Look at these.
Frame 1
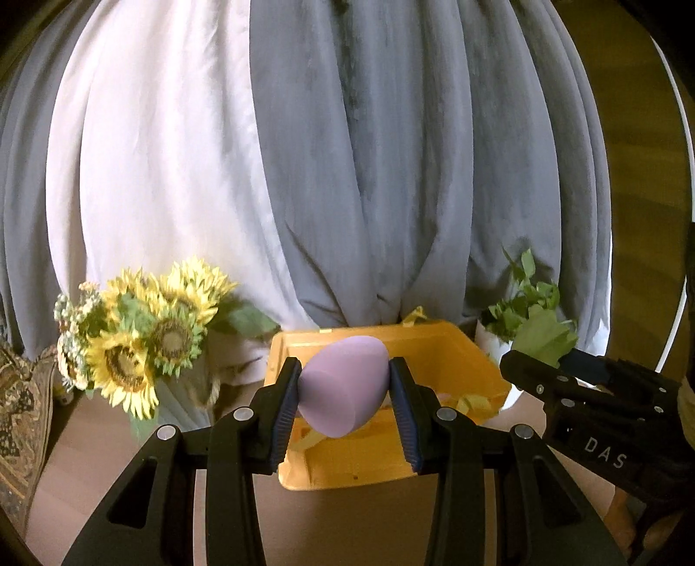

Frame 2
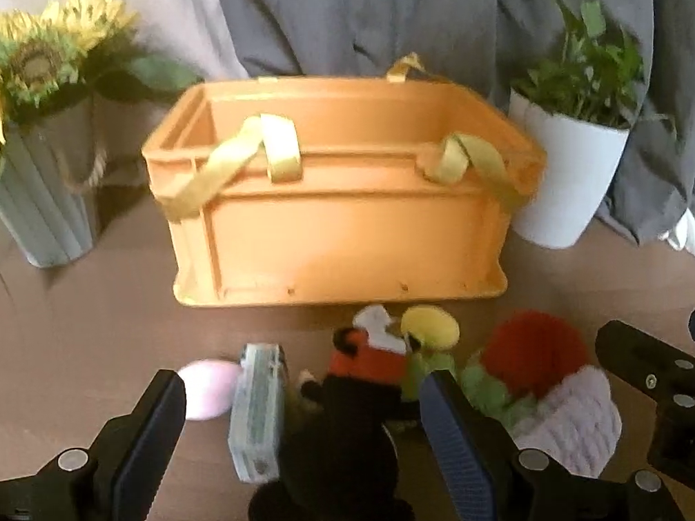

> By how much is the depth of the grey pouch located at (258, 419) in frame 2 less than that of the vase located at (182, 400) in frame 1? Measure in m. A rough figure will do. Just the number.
0.07
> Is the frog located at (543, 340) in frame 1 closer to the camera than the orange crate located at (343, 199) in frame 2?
yes
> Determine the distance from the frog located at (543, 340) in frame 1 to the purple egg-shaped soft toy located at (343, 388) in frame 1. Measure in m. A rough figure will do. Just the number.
0.12
